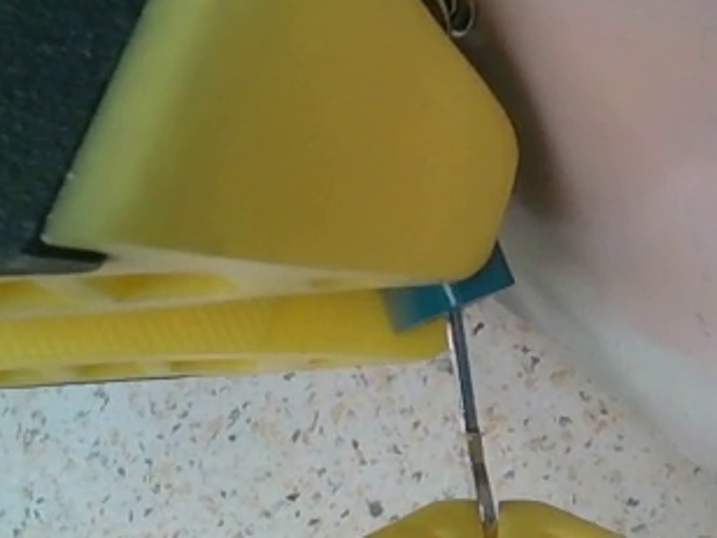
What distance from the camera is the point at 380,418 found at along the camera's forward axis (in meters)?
0.225

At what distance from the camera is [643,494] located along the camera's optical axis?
185 millimetres

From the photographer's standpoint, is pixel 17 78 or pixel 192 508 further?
pixel 192 508

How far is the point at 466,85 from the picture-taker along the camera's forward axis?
0.278 feet

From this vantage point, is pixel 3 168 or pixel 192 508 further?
pixel 192 508

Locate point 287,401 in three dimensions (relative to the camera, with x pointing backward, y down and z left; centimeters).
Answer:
(-24.0, 3.4, 1.7)

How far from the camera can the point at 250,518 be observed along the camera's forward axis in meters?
0.230

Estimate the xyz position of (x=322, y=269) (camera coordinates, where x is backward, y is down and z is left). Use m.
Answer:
(-0.072, 0.000, 0.003)

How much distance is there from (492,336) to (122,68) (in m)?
0.167

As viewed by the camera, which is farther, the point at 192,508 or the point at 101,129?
the point at 192,508

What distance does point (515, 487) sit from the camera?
0.200 meters

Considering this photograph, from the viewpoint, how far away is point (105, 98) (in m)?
0.062

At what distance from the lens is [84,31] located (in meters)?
0.063

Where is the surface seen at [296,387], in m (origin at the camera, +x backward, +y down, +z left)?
(-0.241, 0.030, 0.015)

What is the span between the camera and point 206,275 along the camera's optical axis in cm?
6.9

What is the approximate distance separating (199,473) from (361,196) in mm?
182

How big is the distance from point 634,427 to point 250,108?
151mm

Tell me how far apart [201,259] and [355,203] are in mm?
15

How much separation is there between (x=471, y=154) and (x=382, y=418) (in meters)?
0.146

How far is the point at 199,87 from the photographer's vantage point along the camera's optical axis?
0.063m
